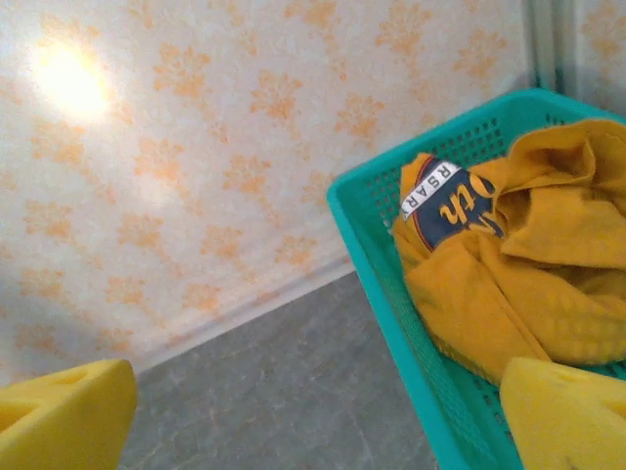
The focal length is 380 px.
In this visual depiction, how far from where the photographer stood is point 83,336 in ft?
1.679

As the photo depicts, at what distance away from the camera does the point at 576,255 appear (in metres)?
0.289

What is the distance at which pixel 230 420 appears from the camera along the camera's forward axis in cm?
39.6

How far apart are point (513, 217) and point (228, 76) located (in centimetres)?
29.4

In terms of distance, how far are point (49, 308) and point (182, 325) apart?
16.3 cm

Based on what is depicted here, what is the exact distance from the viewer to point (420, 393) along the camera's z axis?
232 millimetres

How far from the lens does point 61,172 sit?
38.7 cm

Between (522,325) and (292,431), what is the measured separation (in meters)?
0.226

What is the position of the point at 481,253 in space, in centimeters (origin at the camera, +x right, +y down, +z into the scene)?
(14.4, 1.9, 33.3)

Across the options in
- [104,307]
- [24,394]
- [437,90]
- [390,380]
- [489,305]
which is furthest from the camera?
[104,307]

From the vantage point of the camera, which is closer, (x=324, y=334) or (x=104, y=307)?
(x=324, y=334)

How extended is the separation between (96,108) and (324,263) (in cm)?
31.1

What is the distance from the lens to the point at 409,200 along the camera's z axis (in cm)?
40.2

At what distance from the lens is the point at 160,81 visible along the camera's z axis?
35.8 cm

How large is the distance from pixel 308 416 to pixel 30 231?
14.09 inches

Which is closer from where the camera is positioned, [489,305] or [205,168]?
[489,305]

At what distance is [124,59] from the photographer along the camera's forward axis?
1.122 feet

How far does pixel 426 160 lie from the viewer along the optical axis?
402mm

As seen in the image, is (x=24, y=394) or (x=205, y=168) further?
(x=205, y=168)

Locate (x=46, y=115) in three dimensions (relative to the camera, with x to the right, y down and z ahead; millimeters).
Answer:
(-254, -110, 355)

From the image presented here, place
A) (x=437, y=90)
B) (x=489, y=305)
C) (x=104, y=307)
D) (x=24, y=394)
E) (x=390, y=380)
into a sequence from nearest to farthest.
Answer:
(x=24, y=394)
(x=489, y=305)
(x=390, y=380)
(x=437, y=90)
(x=104, y=307)

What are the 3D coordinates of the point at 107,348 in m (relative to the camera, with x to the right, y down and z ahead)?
(-0.294, 0.162, 0.530)

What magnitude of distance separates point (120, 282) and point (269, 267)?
7.32 inches
